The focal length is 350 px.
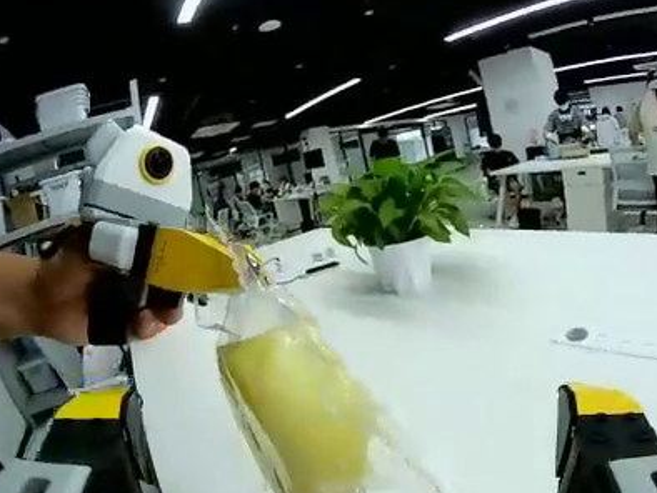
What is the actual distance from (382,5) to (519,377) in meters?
3.877

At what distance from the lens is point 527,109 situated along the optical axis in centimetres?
464.3

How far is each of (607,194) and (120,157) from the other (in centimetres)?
330.9

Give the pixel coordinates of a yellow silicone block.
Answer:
(297,412)

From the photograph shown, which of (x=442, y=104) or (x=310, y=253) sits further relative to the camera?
(x=442, y=104)

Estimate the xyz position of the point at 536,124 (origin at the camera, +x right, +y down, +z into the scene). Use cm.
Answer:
(326.7, -194.3, 461.5)

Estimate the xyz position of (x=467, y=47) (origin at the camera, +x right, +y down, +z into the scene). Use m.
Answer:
(2.152, -3.141, 4.563)

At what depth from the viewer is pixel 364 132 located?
5761mm

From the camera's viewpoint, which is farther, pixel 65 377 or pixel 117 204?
pixel 65 377

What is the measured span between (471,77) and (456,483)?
6341 millimetres

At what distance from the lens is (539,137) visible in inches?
182.49

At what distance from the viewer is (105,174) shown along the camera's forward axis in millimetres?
193

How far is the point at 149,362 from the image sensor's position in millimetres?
748

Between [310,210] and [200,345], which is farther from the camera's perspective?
[310,210]

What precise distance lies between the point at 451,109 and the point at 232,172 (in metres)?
4.014

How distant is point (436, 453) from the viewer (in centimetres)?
33.5

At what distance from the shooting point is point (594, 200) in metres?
2.357

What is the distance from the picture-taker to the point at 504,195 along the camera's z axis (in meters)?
3.454
